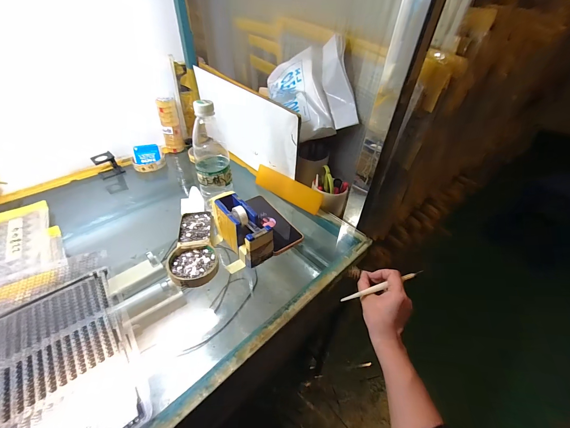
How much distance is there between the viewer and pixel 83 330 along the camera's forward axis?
0.343m

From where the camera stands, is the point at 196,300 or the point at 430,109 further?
the point at 196,300

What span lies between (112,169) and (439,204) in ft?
3.982

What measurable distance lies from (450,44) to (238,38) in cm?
60.4

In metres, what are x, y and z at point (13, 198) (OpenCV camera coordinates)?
(-0.612, -0.035, 0.567)

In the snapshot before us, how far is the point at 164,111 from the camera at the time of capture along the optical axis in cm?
68.1

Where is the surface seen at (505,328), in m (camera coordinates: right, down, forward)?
(0.881, 0.457, 1.005)

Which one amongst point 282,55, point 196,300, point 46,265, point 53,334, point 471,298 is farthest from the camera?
point 471,298

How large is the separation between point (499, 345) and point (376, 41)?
1.176 meters

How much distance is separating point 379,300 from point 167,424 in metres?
0.321

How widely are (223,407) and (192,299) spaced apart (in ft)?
0.744

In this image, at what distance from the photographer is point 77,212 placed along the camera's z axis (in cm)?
67.9

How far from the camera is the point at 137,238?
0.860 meters

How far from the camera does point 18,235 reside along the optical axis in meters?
0.472

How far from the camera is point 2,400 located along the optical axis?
28.5 cm

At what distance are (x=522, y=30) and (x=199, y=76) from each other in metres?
0.756

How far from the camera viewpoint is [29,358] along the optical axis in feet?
1.039

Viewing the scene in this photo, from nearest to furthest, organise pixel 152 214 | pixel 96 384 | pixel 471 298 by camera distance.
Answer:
pixel 96 384 < pixel 152 214 < pixel 471 298

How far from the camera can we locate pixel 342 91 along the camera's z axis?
0.503 meters

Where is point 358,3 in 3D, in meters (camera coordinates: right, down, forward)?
(0.130, -0.371, 0.443)

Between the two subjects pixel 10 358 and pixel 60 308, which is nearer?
pixel 10 358

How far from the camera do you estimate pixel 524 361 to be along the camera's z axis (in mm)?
913

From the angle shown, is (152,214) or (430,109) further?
(152,214)
